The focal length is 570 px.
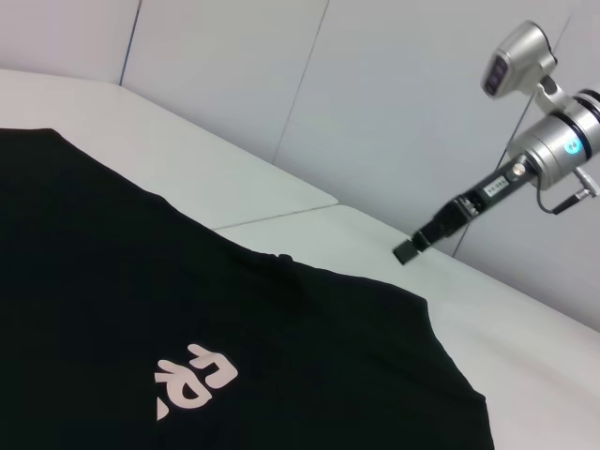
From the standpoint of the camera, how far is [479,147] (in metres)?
0.893

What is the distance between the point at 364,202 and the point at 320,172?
100 millimetres

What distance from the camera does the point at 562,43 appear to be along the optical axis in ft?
2.675

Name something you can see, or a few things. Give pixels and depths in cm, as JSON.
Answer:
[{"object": "shirt", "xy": [187, 308], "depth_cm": 48.8}, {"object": "pale wall", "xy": [374, 94], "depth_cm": 95.4}]

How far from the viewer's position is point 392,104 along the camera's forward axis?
943 millimetres

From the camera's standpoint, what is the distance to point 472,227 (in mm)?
919

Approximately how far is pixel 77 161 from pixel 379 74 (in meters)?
0.502

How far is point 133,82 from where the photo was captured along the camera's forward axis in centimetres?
118.0

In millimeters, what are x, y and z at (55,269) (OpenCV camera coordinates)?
(-195, 34, 472)

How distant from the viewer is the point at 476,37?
2.838ft

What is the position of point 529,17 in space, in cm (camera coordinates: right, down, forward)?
(33.8, -30.4, 82.9)

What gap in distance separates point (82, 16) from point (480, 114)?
0.735 m

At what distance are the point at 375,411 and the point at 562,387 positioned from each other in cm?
27.9

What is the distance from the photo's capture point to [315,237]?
0.778 m

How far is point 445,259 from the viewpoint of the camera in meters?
0.906

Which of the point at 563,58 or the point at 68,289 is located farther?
the point at 563,58

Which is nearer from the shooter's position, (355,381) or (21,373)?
(21,373)

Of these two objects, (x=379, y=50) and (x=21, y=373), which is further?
(x=379, y=50)
